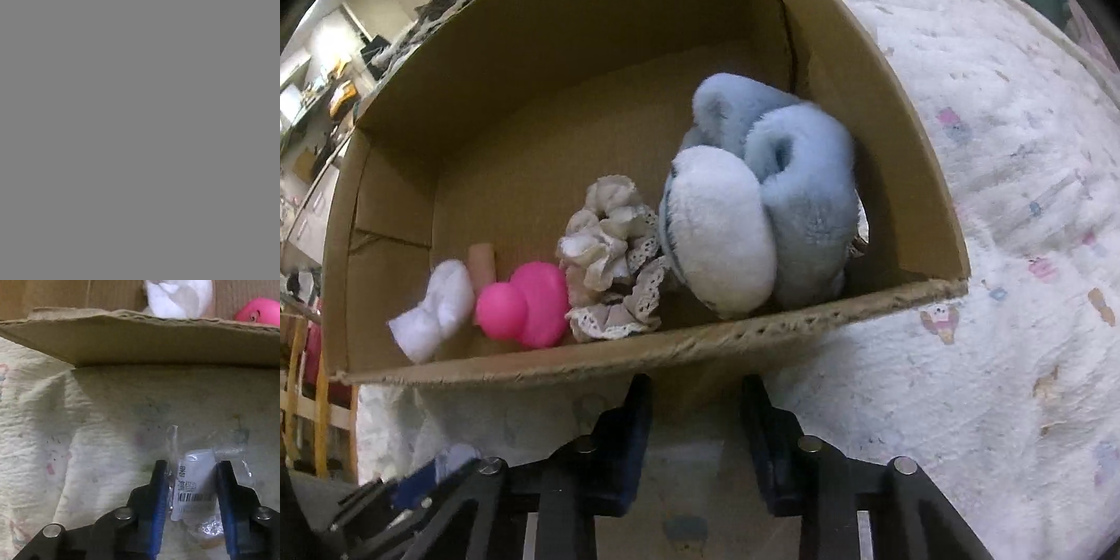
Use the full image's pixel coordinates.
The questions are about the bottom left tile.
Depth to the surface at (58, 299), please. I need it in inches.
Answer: 4.0 inches
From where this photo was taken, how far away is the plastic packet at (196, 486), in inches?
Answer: 4.3 inches
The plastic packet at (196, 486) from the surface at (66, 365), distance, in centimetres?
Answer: 9.7 centimetres
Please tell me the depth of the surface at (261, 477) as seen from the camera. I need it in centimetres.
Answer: 11.9 centimetres
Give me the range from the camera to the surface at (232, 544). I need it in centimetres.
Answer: 6.7 centimetres
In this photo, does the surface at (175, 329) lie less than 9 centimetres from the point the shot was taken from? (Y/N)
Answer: Y
